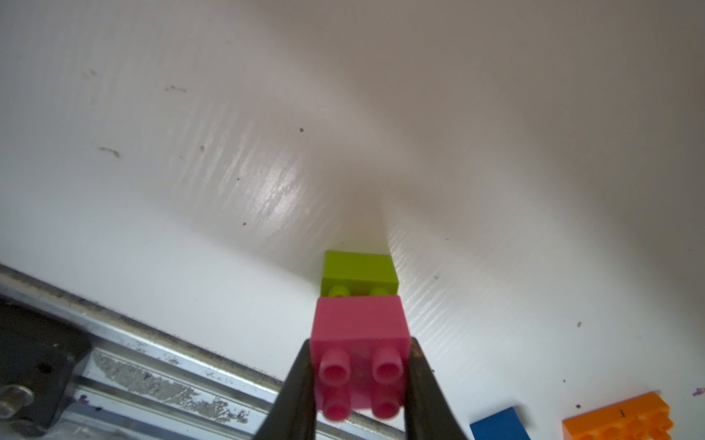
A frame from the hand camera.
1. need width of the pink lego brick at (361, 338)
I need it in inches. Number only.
1.2
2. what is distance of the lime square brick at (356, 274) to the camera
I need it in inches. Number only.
4.1
